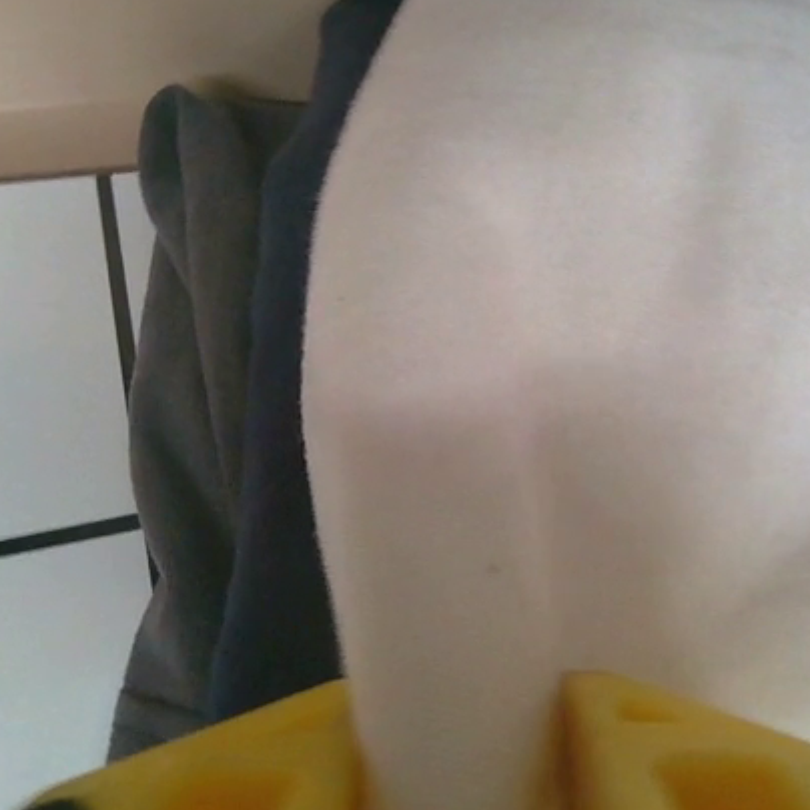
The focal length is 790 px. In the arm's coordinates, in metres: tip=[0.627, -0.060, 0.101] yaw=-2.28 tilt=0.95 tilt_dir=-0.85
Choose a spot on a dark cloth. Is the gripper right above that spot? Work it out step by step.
Dark cloth: pixel (263, 438)
Where the gripper would land: (470, 717)
Error right in the image ~ -0.028 m
Error up in the image ~ 0.042 m
Image right, in the arm's axes = (cos(yaw), sin(yaw)) = (cos(-2.28), sin(-2.28)) = (-0.651, -0.759)
Image up, in the arm's axes = (-sin(yaw), cos(yaw)) = (0.759, -0.651)
Move = error right * image right + error up * image up = -0.028 * (-0.651, -0.759) + 0.042 * (0.759, -0.651) = (0.050, -0.006) m
Target = tip + move = (0.627, -0.060) + (0.050, -0.006) = (0.677, -0.066) m
Distance to move = sqrt(0.050**2 + (-0.006)**2) = 0.050 m
Lined up (within 0.02 m)? 0.050 >= 0.02, so no
